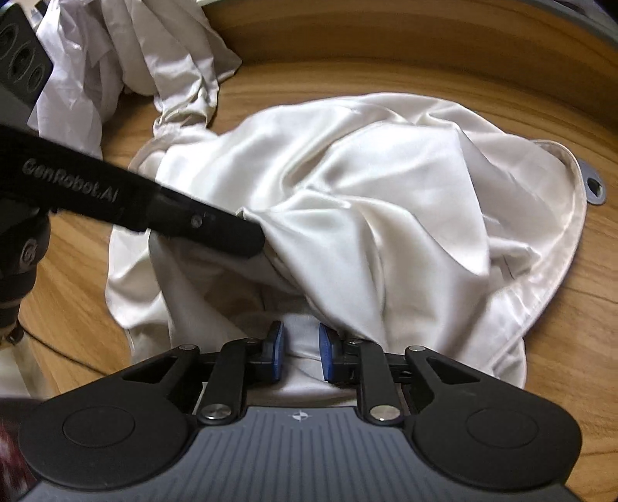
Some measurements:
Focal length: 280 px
Which is the far one, point (185, 387) or point (321, 30)? Reply in plain English. -> Point (321, 30) is further away.
is point (213, 358) behind point (284, 34) depth-wise
(yes/no) -> no
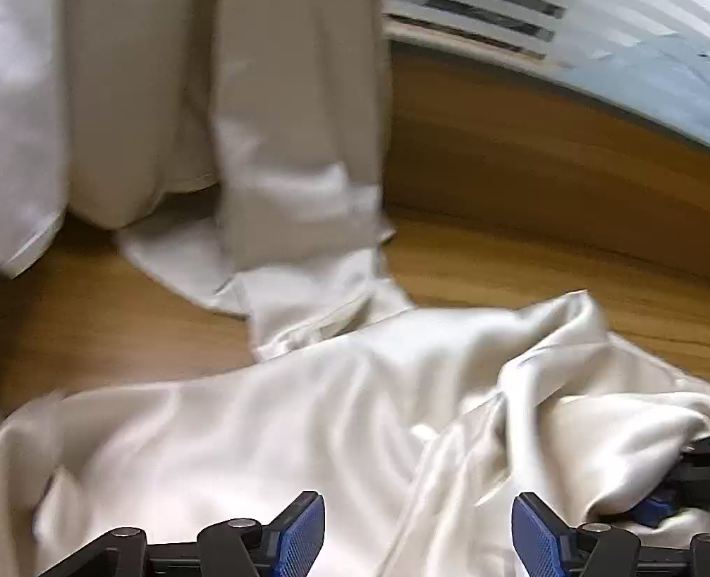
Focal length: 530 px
is point (232, 131) behind point (206, 164) depth-wise
(yes/no) -> no
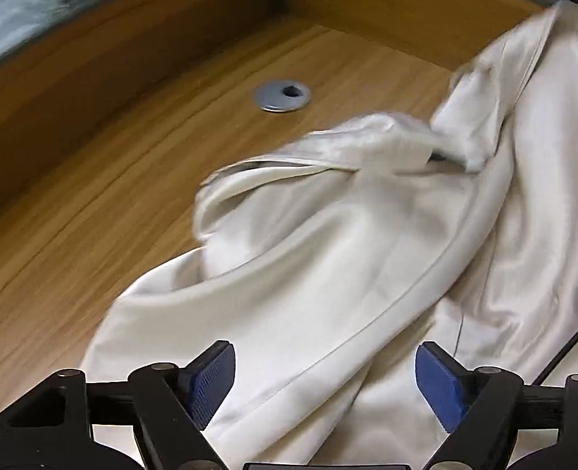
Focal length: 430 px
is point (170, 396) behind point (251, 320) depth-wise
(yes/no) -> no
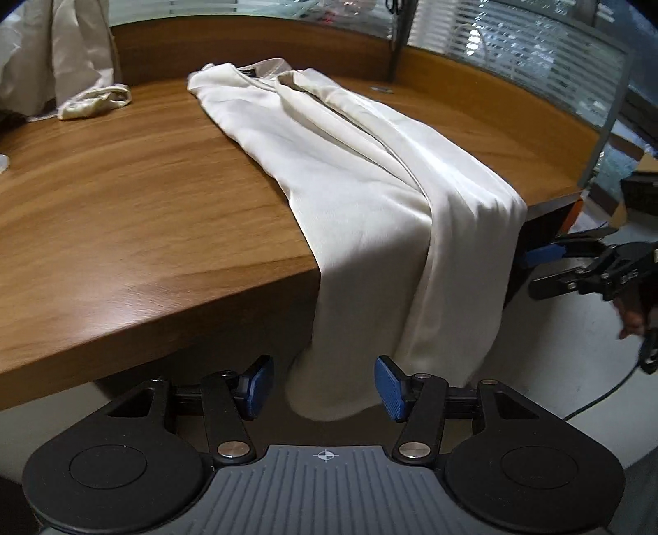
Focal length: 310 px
is point (99, 428) behind point (173, 49) depth-wise
(yes/no) -> no
